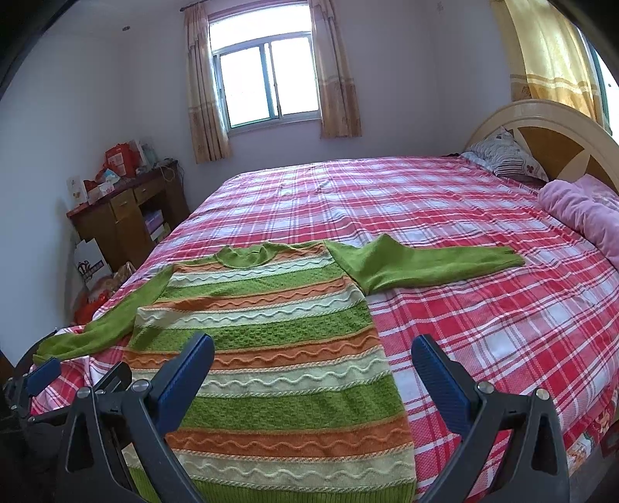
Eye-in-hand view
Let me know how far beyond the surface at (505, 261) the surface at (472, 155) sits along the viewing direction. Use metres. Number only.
0.85
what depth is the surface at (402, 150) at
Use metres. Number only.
2.12
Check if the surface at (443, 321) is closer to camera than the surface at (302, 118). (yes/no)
yes
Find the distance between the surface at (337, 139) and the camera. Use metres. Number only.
2.09
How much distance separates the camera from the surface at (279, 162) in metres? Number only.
2.20
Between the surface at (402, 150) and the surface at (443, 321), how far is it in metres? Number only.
2.33
